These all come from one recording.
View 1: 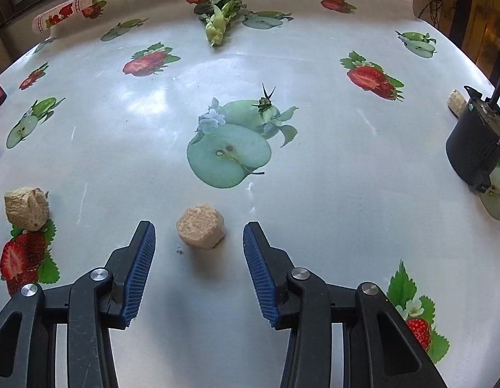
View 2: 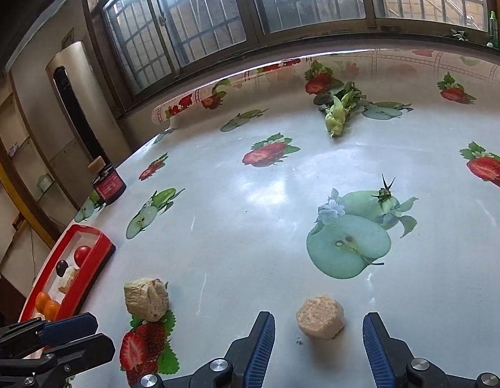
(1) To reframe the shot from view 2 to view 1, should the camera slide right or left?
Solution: Right
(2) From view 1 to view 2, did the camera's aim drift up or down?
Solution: Up
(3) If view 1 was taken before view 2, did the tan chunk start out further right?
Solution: No
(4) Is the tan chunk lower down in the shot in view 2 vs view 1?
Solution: Yes
